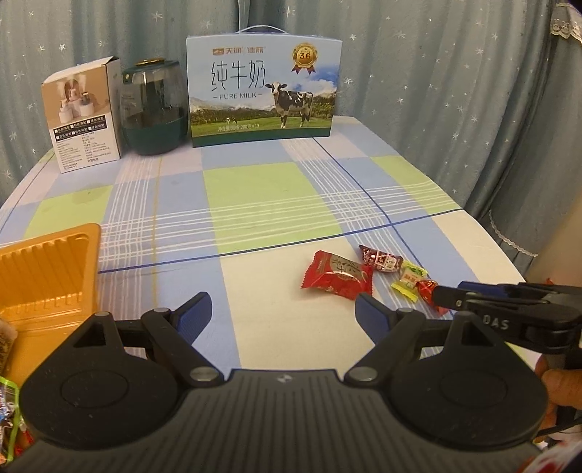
Prompt: At what distance from the camera does the milk carton box at (x=264, y=86) appear? (Unit: millimetres)
Response: Roughly 427 mm

Prompt: What's the z-distance of the dark green jar at (x=155, y=111) from the camera? (Unit: millimetres)
Response: Roughly 391 mm

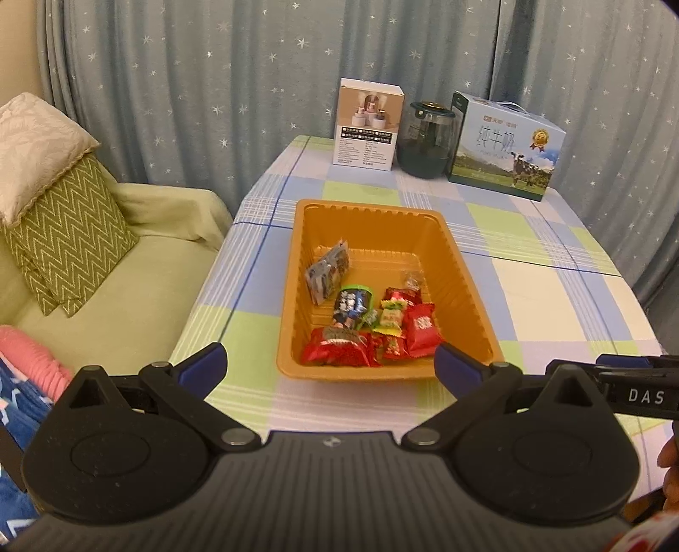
Prompt: At what distance from the camera does the starred curtain at (x=211, y=85) appear? (Unit: millimetres)
Response: Roughly 770 mm

Prompt: What's the z-distance of point (x=363, y=169) from the camera? (Unit: millimetres)
Response: Roughly 686 mm

